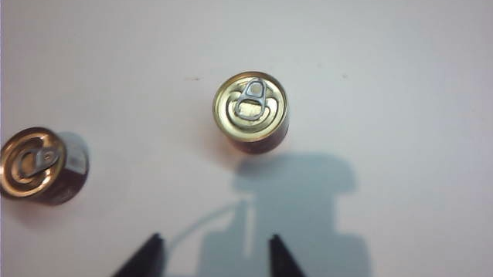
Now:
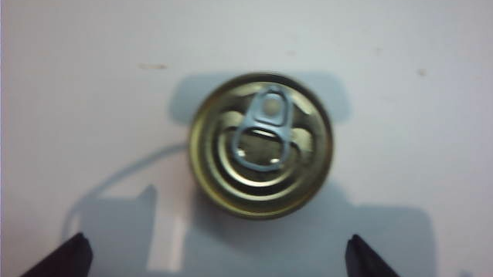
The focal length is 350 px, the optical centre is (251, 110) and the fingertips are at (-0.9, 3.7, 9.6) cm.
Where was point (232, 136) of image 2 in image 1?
[236, 104]
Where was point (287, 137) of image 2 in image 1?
[264, 102]
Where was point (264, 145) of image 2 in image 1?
[252, 107]
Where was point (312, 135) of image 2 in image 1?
[276, 101]
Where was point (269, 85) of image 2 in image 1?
[254, 78]
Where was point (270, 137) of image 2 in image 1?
[255, 103]
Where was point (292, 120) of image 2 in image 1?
[266, 94]
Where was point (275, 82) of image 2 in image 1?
[257, 77]
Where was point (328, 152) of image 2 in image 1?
[284, 108]
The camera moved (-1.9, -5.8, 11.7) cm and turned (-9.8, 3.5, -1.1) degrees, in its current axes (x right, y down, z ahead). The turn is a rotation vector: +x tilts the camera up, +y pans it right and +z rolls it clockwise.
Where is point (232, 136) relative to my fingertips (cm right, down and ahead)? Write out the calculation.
Same point in image 1: (236, 104)
Lens distortion: small
Without the rotation = (236, 104) rotated by (9.8, -3.5, 1.1) degrees = (215, 43)
Disparity in y = 43 − 136 = -93 px
Pixels from centre = 43 − 110 = -67 px
Depth = (focal length × move down − pixels from centre × move ahead) ÷ disparity = (350 × (-5.8) − (-67) × 11.7) ÷ (-93) = (-2030 − (-783.9)) ÷ (-93) = -1246.1 ÷ (-93) = 13.4 cm
Right of the camera = (x − centre x) × depth ÷ focal length = (232 − 251) × 13.4 ÷ 350 = -0.7 cm
Down from the camera = (y − centre y) × depth ÷ focal length = (136 − 110) × 13.4 ÷ 350 = 1.0 cm
Offset = (right, down, depth) − fingertips = (-0.7, 1.0, 13.4) − (-0.9, 3.7, 9.6) = (0.2, -2.7, 3.8) cm
Between the fingers? no
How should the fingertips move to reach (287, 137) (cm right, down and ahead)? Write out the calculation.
Same point in image 1: (264, 102)
Lens distortion: small
Without the rotation = (264, 102) rotated by (9.8, -3.5, 1.1) degrees = (243, 41)
Disparity in y = 41 − 137 = -96 px
Pixels from centre = 41 − 110 = -69 px
Depth = (focal length × move down − pixels from centre × move ahead) ÷ disparity = (350 × (-5.8) − (-69) × 11.7) ÷ (-96) = (-2030 − (-807.3)) ÷ (-96) = -1222.7 ÷ (-96) = 12.7 cm
Right of the camera = (x − centre x) × depth ÷ focal length = (287 − 251) × 12.7 ÷ 350 = 1.3 cm
Down from the camera = (y − centre y) × depth ÷ focal length = (137 − 110) × 12.7 ÷ 350 = 1.0 cm
Offset = (right, down, depth) − fingertips = (1.3, 1.0, 12.7) − (-0.9, 3.7, 9.6) = (2.2, -2.7, 3.1) cm
Between the fingers? no
